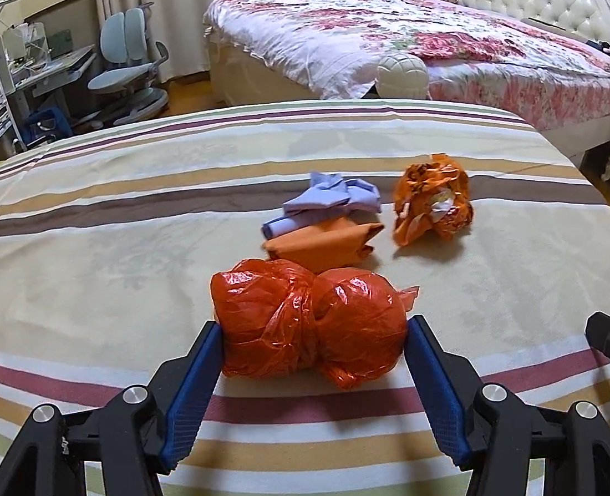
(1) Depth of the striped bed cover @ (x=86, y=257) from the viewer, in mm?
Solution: Roughly 195 mm from the viewpoint.
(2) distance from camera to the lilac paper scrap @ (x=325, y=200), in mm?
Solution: The camera is 189 mm from the lilac paper scrap @ (x=325, y=200).
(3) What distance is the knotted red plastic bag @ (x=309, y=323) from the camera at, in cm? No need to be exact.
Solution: Close to 11 cm.
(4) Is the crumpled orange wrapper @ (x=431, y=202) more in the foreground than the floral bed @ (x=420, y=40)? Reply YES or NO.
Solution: YES
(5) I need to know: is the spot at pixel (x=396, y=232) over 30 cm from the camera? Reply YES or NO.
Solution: NO
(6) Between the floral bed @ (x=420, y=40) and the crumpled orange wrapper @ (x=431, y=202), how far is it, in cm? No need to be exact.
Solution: It comes to 61 cm.
